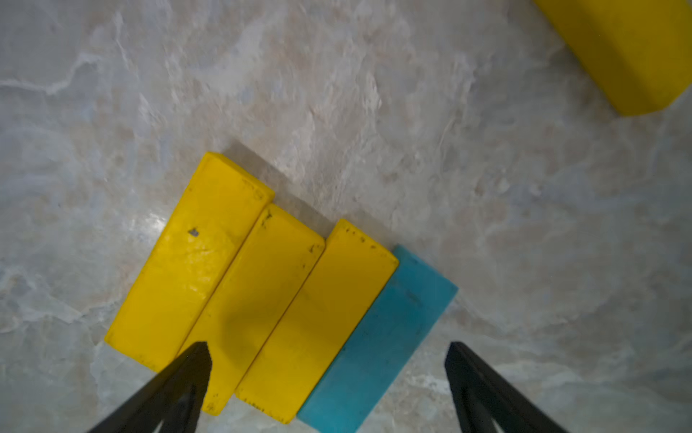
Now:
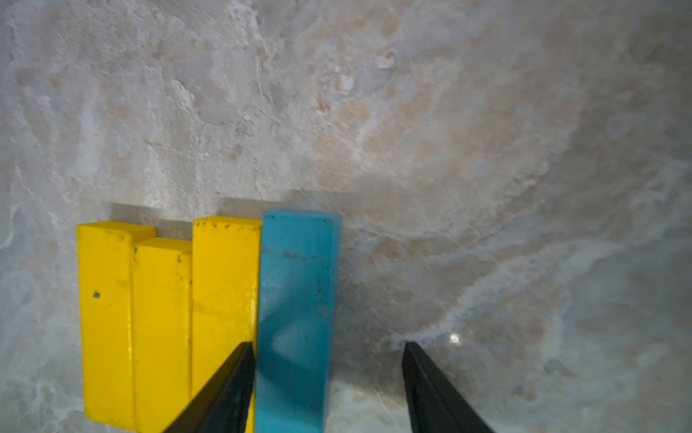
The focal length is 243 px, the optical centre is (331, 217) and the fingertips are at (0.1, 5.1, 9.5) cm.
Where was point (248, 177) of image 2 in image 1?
[389, 204]
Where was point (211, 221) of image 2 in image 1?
[360, 234]
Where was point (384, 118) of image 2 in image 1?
[511, 228]
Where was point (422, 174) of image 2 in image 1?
[511, 280]
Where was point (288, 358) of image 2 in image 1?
[361, 370]
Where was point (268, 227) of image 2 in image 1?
[406, 267]
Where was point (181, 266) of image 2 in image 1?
[310, 256]
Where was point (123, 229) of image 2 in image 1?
[260, 186]
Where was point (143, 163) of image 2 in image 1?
[294, 125]
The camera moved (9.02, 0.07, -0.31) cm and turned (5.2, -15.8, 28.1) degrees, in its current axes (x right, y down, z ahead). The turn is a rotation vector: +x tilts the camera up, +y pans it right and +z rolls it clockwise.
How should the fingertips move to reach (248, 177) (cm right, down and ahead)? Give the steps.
In image 1: (389, 204)
Lens distortion: small
With the camera's turn undone = (389, 204) rotated by (-5.2, 15.8, -28.1) degrees = (454, 179)
Parallax in x = 454 − 248 = 206 px
Pixels from centre = 454 − 331 = 123 px
Depth = (focal length × move right − pixels from centre × move ahead) ÷ parallax = (243 × 9.02 − 123 × (-0.31)) ÷ 206 = (2191.86 − (-38.13)) ÷ 206 = 2229.99 ÷ 206 = 10.8 cm
Right of the camera ≈ -3.7 cm
Down from the camera ≈ -1.6 cm
Offset = (right, down, depth) − fingertips = (-3.7, -1.6, 10.8) − (0.1, 5.1, 9.5) = (-3.8, -6.7, 1.3) cm
Between the fingers? no
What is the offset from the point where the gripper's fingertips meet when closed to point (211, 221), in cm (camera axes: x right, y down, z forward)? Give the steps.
In image 1: (360, 234)
Lens distortion: small
With the camera's turn undone = (360, 234) rotated by (-5.2, 15.8, -28.1) degrees = (441, 224)
Parallax in x = 441 − 211 = 230 px
Pixels from centre = 441 − 331 = 110 px
Depth = (focal length × move right − pixels from centre × move ahead) ÷ parallax = (243 × 9.02 − 110 × (-0.31)) ÷ 230 = (2191.86 − (-34.1)) ÷ 230 = 2225.96 ÷ 230 = 9.7 cm
Right of the camera = (x − centre x) × depth ÷ focal length = (211 − 331) × 9.7 ÷ 243 = -4.8 cm
Down from the camera = (y − centre y) × depth ÷ focal length = (221 − 217) × 9.7 ÷ 243 = 0.2 cm
Offset = (right, down, depth) − fingertips = (-4.8, 0.2, 9.7) − (0.1, 5.1, 9.5) = (-4.9, -4.9, 0.2) cm
Between the fingers? no
